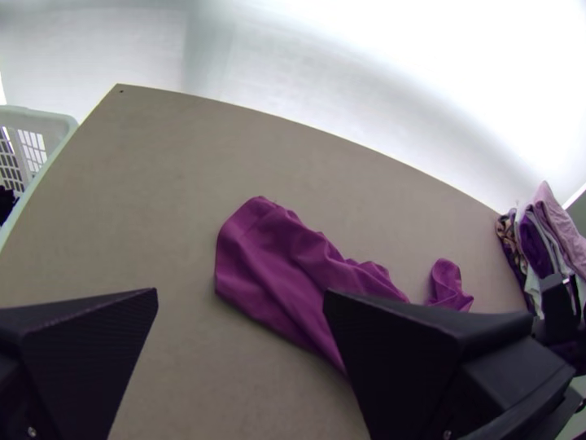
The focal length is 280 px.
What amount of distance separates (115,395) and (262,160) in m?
0.366

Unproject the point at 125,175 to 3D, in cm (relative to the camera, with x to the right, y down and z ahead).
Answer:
(-20.6, -5.7, 30.2)

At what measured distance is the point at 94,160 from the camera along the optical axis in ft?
0.971

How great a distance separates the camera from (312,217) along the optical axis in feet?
1.219

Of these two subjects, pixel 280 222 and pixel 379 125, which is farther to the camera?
pixel 379 125

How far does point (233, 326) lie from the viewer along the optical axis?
257 mm

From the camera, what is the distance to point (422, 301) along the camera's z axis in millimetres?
366

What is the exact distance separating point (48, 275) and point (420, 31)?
26.35 inches

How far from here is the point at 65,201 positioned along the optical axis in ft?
0.823

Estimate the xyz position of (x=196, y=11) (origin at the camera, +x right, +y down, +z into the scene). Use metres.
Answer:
(-0.143, -0.358, 0.361)

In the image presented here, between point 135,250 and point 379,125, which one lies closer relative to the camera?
point 135,250

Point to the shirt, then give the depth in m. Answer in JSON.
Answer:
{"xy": [292, 269], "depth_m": 0.302}

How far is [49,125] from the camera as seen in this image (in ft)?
1.045

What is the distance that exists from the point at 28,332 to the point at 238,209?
303 millimetres

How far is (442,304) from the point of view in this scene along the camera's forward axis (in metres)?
0.349

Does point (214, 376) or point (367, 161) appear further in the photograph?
point (367, 161)

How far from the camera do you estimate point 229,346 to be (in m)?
0.245

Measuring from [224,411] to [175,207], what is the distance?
22.9 cm
